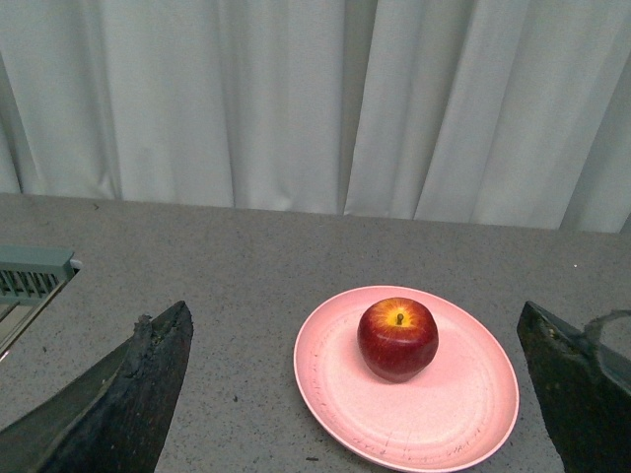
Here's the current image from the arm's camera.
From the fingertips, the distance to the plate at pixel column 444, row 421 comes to 0.330 meters.
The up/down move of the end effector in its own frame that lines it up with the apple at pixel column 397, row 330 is 0.194 meters down.
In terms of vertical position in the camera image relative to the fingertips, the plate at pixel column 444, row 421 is further down.
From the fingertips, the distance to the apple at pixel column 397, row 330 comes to 0.290 meters.
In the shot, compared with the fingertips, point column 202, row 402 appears lower.
